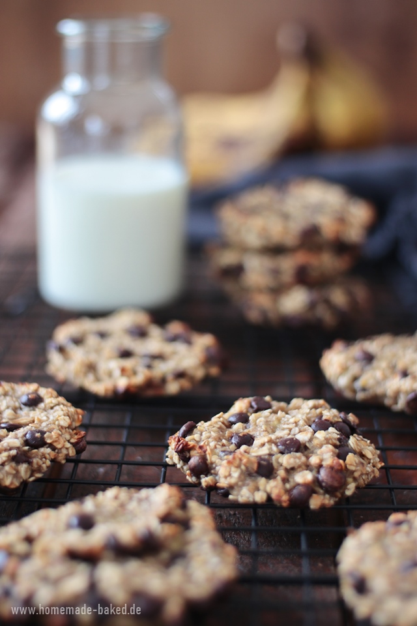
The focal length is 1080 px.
Give me the depth of the bottle neck.
A) 256 mm
B) 535 mm
B
quick check: the chocolate chip cookie at 276,452 or the bottle rim closer to cam?
A) the chocolate chip cookie
B) the bottle rim
A
How far away does the glass milk bottle sit from the point where this was shot?
A) 1162 mm
B) 544 mm
B
Judging by depth only, is the spot at pixel 177,210 nearer to the viewer than the bunch of banana?
A) Yes
B) No
A
How far is the glass milk bottle at 112,170 to the chocolate chip cookie at 276,452?
A) 60 mm
B) 206 mm
C) 90 mm
D) 136 mm
B
Is the camera closer to the spot at pixel 393,313 than to the spot at pixel 43,58?
A) No
B) Yes
B
Need depth of the spot at pixel 201,357 from the camera.
A) 467 mm
B) 302 mm
A
